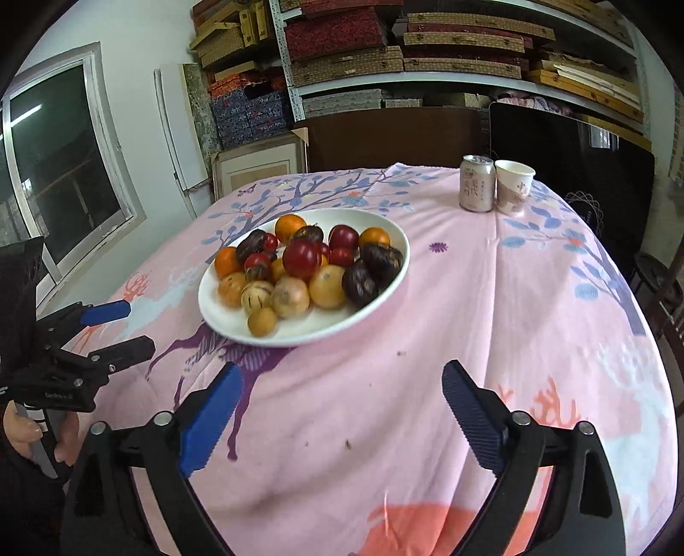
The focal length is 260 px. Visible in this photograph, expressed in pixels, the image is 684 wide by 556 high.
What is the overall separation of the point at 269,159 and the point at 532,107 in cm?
132.2

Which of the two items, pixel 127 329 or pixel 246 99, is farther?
pixel 246 99

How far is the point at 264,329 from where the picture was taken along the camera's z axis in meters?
0.23

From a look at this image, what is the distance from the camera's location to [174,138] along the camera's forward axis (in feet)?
3.52

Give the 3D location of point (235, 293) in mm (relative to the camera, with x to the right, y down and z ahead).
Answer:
(-120, 2, 276)

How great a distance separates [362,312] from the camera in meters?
0.21

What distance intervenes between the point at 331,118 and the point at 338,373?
1235 millimetres

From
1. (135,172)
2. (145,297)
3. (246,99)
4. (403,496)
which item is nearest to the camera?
(403,496)

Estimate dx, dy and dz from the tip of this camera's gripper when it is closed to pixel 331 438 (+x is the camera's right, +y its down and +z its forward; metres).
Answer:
(-0.011, 0.071, 0.044)

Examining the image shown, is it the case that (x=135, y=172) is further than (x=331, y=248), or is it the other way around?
(x=135, y=172)

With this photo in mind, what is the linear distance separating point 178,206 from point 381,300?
4.947ft

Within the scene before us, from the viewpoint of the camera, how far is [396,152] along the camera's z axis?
1.07m

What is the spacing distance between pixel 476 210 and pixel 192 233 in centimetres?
58.0

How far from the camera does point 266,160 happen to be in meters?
1.23

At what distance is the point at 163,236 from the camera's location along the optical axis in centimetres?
119.2

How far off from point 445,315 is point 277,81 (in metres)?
1.62

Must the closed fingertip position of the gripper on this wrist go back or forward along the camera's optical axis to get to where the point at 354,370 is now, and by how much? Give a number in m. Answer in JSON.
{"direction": "forward", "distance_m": 0.087}

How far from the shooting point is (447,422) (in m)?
0.16

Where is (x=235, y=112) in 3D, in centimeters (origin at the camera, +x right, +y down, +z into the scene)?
(-65.1, -107.5, 121.7)

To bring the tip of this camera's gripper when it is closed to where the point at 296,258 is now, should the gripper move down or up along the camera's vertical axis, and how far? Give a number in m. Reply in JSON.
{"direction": "up", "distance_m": 0.067}

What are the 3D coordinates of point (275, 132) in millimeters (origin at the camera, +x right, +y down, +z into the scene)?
(-389, -897, 1254)

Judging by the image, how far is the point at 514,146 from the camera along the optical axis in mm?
785

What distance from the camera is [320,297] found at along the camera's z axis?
0.25 metres

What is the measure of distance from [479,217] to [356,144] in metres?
0.94

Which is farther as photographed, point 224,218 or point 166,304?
point 224,218

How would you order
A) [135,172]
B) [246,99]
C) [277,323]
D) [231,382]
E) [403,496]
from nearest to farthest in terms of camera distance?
[231,382]
[403,496]
[277,323]
[135,172]
[246,99]

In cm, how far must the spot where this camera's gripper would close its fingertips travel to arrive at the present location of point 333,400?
8.6
